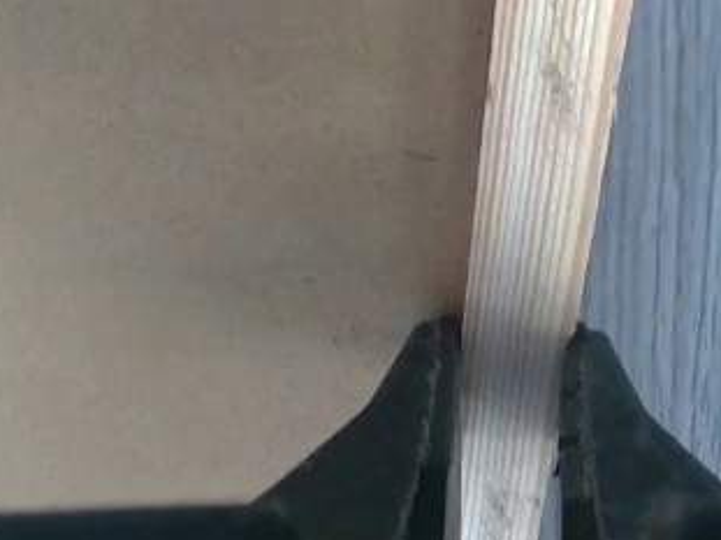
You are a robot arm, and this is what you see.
Prompt: Does the point at (334, 339) lie beyond 30 cm of the camera?
A: No
B: Yes
Response: A: No

Prompt: Which is nearer to us in this shot, the point at (617, 504) or the point at (68, 66)?
A: the point at (68, 66)
B: the point at (617, 504)
Response: B: the point at (617, 504)

Prompt: The point at (617, 504) is how far from the point at (682, 494)?
Response: 0.7 cm.

Prompt: Tell me the distance from the viewpoint to the point at (339, 508).
A: 3.8 cm
B: 8.2 cm
C: 2.6 cm
D: 5.6 cm
Response: B: 8.2 cm

Prompt: Identify whichever of the point at (135, 33) and the point at (682, 494) lies farther from the camera.
A: the point at (135, 33)
B: the point at (682, 494)
Response: A: the point at (135, 33)

